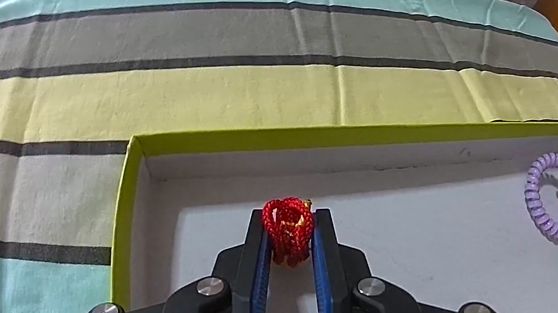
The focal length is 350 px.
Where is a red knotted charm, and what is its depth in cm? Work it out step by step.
Pixel: (287, 217)
Edges: (284, 198), (295, 266)
Size in the image = sqrt((295 - 284)^2 + (266 - 198)^2) = 69 px
Actual size ≈ 2.4 cm
Depth = focal length * actual size / size in the image = 350 * 2.4 / 69 = 12.2 cm
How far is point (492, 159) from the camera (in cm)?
17.6
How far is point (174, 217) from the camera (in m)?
0.13
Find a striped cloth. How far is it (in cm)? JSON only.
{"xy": [75, 60], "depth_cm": 16.6}
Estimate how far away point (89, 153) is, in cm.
14.0
